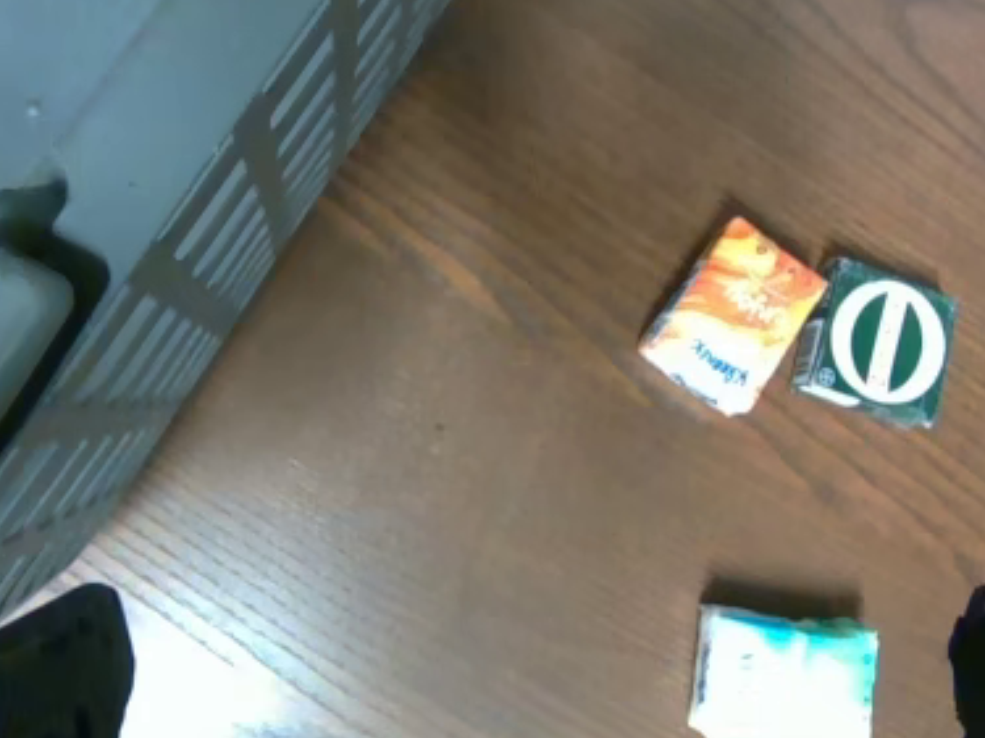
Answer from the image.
How far must I translate sideways so my jaws align with the orange packet?
Answer: Right by 8.2 cm.
gripper cam: up or down to line up with the grey basket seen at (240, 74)?
Answer: Up.
Which way to the grey basket from the tool tip, left or right?
Answer: Left.
Please tell me the depth of the grey basket as seen from the camera.
Answer: About 17.8 cm.
Can you tell how far the orange packet is from the camera?
Answer: About 36.9 cm.
